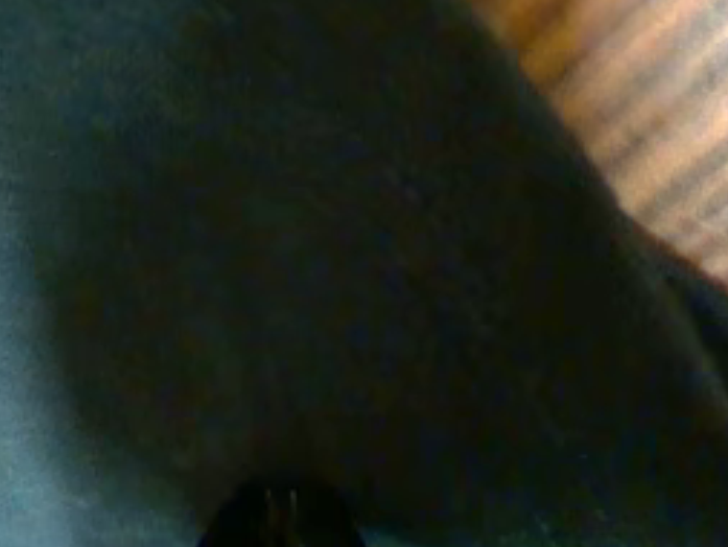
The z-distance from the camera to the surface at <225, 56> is 0.076 metres.
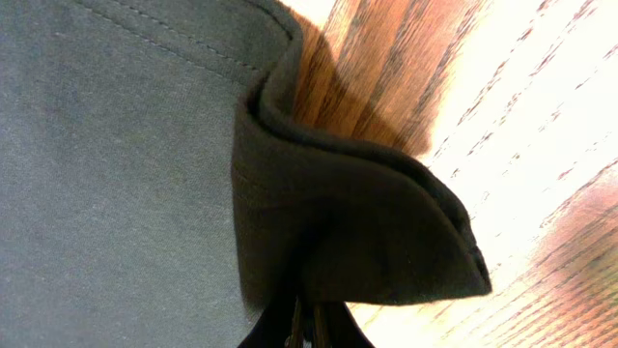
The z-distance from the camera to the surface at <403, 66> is 0.077 metres.
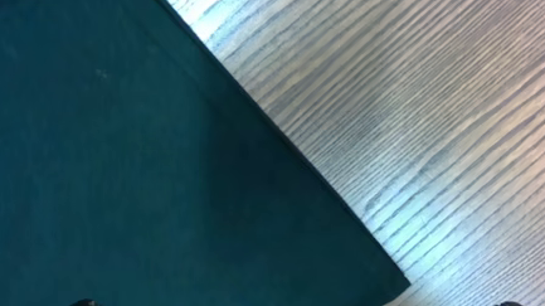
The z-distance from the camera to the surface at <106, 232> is 0.281 metres.
